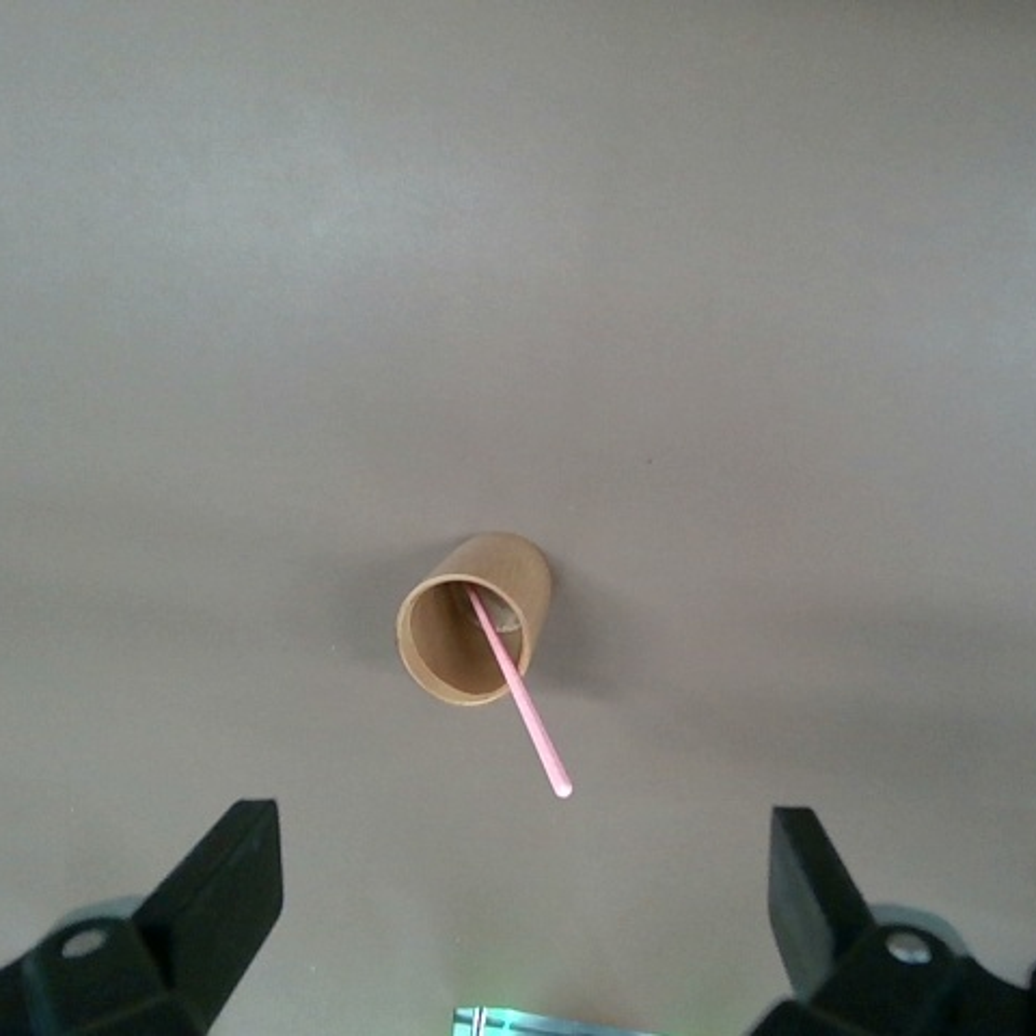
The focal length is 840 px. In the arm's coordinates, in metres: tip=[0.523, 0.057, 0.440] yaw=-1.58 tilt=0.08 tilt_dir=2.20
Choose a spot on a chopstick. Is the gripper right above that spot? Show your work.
Chopstick: pixel (523, 702)
Where the gripper would land: (605, 504)
Gap right in the picture ≈ -0.041 m
Gap up in the picture ≈ -0.090 m
Picture right, in the arm's axes = (cos(yaw), sin(yaw)) = (cos(-1.58), sin(-1.58)) = (-0.009, -1.000)
Picture up, in the arm's axes = (-sin(yaw), cos(yaw)) = (1.000, -0.009)
Move = gap right × picture right + gap up × picture up = -0.041 × (-0.009, -1.000) + (-0.090) × (1.000, -0.009) = (-0.090, 0.042) m
Goal = tip + move = (0.523, 0.057) + (-0.090, 0.042) = (0.433, 0.099) m
Length of the move = √((-0.090)² + 0.042²) = 0.099 m
Lined up (within 0.02 m)? 0.099 ≥ 0.02, so no
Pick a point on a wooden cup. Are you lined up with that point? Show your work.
Wooden cup: pixel (467, 622)
Where the gripper would land: (605, 504)
Gap right in the picture ≈ -0.095 m
Gap up in the picture ≈ -0.078 m
Picture right, in the arm's axes = (cos(yaw), sin(yaw)) = (cos(-1.58), sin(-1.58)) = (-0.009, -1.000)
Picture up, in the arm's axes = (-sin(yaw), cos(yaw)) = (1.000, -0.009)
Move = gap right × picture right + gap up × picture up = -0.095 × (-0.009, -1.000) + (-0.078) × (1.000, -0.009) = (-0.077, 0.096) m
Goal = tip + move = (0.523, 0.057) + (-0.077, 0.096) = (0.446, 0.153) m
Length of the move = √((-0.077)² + 0.096²) = 0.123 m
Lined up (within 0.02 m)? 0.123 ≥ 0.02, so no
